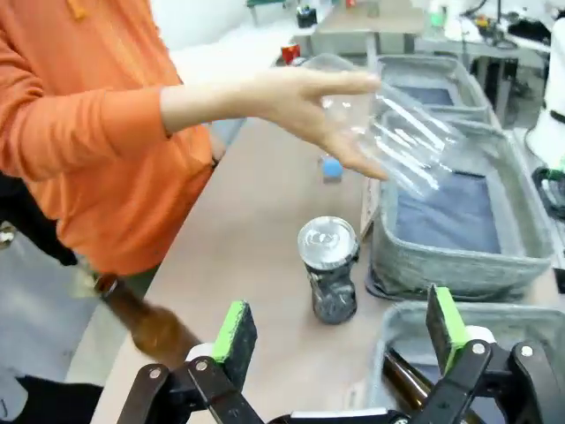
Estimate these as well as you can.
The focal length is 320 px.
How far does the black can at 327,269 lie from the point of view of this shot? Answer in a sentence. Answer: The camera is 28.5 centimetres from the black can at 327,269.
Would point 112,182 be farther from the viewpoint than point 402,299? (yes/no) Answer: yes
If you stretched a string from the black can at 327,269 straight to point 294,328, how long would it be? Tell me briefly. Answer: Roughly 12.8 centimetres.
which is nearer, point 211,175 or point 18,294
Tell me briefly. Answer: Point 211,175, I think.
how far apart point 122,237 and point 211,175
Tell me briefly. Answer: approx 22.2 centimetres
